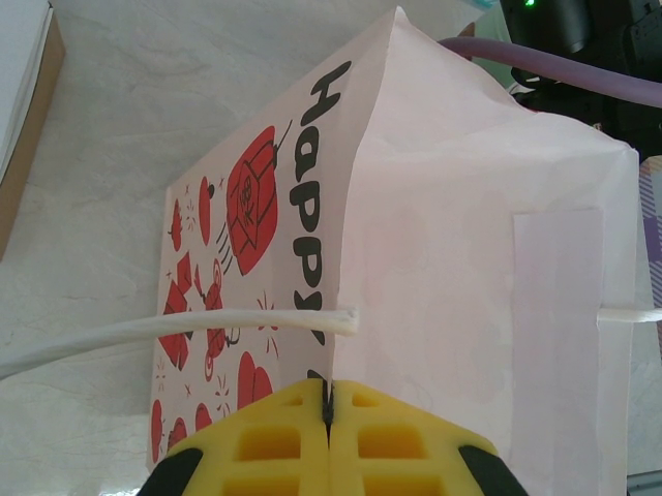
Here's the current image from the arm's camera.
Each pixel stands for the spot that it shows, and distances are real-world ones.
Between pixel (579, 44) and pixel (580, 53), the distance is 0.2 inches.
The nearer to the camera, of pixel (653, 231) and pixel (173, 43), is pixel (173, 43).
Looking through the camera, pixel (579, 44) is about 9.2 inches away.
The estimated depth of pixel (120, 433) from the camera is 13.4 inches.
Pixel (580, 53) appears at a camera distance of 9.3 inches.
